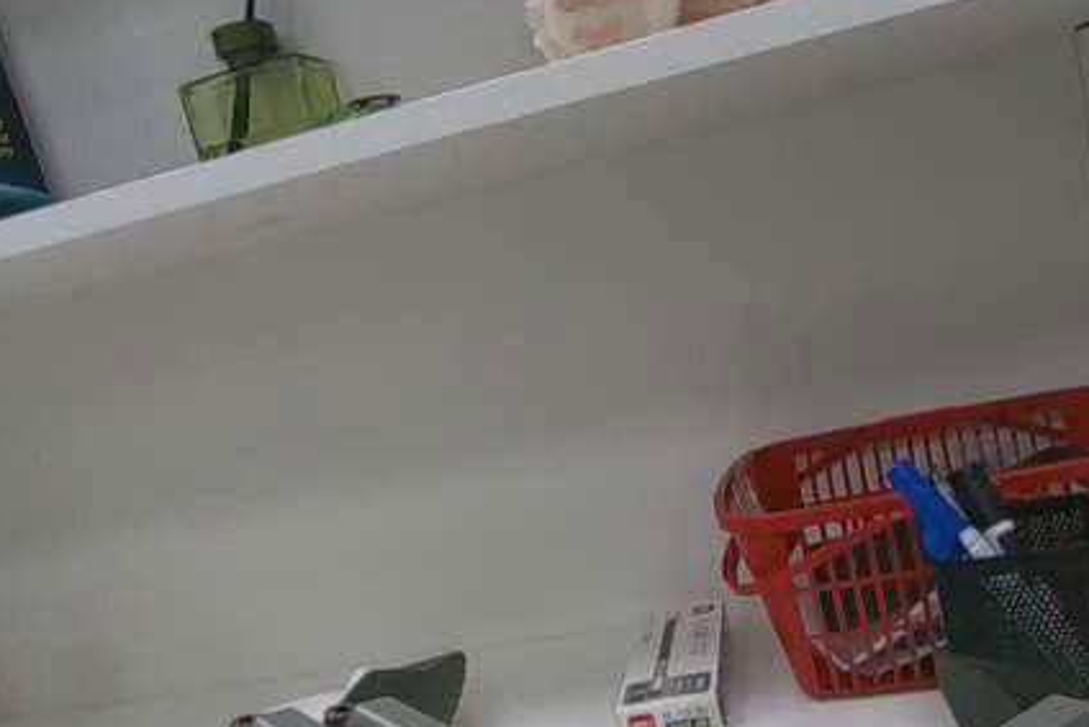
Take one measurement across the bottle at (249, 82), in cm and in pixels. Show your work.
True size ~ 9.3 cm
Edge pixels: (184, 101), (322, 61)
Apparent size = sqrt((322 - 184)**2 + (101 - 61)**2) = 144 px
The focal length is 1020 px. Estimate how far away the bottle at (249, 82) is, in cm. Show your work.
Depth = focal length * true size / apparent size = 1020 * 9.3 / 144 = 65.9 cm
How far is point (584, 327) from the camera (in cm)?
67.7
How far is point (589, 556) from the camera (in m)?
0.712
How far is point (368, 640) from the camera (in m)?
0.758
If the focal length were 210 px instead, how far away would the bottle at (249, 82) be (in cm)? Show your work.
Depth = focal length * true size / apparent size = 210 * 9.3 / 144 = 13.6 cm
